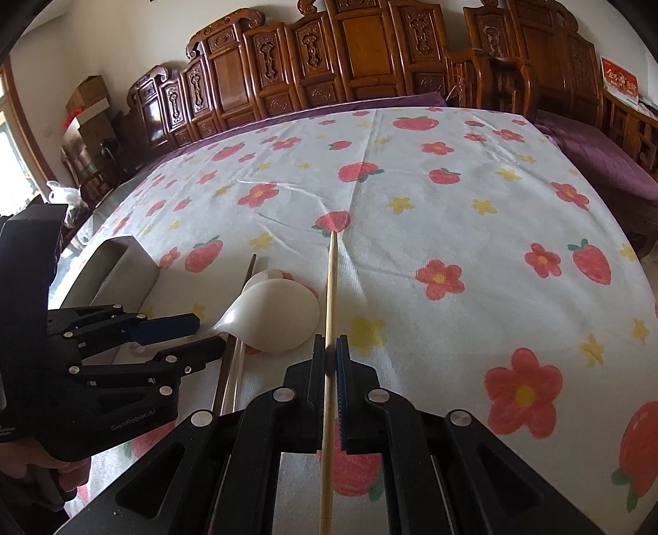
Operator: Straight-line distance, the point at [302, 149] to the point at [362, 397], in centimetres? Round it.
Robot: My estimate is 39 cm.
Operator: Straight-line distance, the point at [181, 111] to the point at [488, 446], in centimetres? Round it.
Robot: My estimate is 180 cm.
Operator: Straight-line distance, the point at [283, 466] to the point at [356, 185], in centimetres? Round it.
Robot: My estimate is 26 cm.
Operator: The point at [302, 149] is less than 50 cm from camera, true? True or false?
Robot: true
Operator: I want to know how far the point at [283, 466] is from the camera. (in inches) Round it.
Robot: It's roughly 4 in from the lens.
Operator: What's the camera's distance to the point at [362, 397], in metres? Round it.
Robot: I'd estimate 0.08 m.
